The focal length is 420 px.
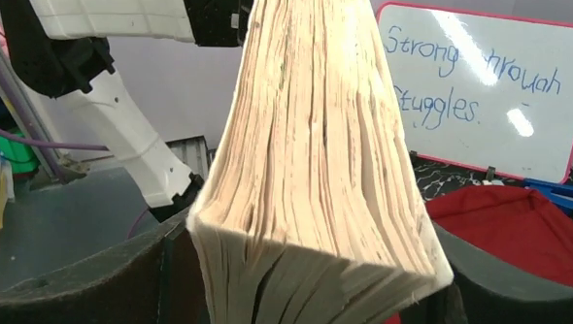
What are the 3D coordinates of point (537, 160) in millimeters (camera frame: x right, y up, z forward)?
(469, 3, 746)

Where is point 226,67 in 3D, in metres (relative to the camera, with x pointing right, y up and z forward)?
(-0.119, 0.193, 0.867)

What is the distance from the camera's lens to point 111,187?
86.7 centimetres

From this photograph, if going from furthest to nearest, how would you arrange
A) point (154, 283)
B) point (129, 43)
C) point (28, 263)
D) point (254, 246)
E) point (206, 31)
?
point (129, 43) > point (28, 263) > point (206, 31) > point (154, 283) > point (254, 246)

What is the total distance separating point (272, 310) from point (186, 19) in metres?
0.358

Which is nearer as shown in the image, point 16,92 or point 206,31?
point 206,31

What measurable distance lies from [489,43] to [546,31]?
99 millimetres

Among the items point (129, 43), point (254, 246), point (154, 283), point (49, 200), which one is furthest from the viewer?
point (49, 200)

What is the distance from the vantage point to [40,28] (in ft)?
1.472

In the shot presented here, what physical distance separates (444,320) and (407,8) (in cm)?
84.6

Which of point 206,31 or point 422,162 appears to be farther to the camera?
point 422,162

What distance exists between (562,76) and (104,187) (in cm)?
90.2

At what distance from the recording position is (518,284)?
6.6 cm

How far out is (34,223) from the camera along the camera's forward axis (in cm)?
80.6

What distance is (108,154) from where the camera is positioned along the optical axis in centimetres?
92.2

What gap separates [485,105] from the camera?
0.778 meters

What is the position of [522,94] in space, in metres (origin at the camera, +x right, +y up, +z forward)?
(0.443, 0.127, 0.753)

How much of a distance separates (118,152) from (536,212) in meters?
0.629

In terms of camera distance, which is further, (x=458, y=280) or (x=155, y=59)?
(x=155, y=59)

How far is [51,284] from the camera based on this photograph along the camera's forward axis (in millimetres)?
76

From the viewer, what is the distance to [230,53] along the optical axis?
85.1 centimetres

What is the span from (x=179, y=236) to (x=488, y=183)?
760mm

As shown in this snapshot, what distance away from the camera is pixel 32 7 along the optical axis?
43.8 centimetres
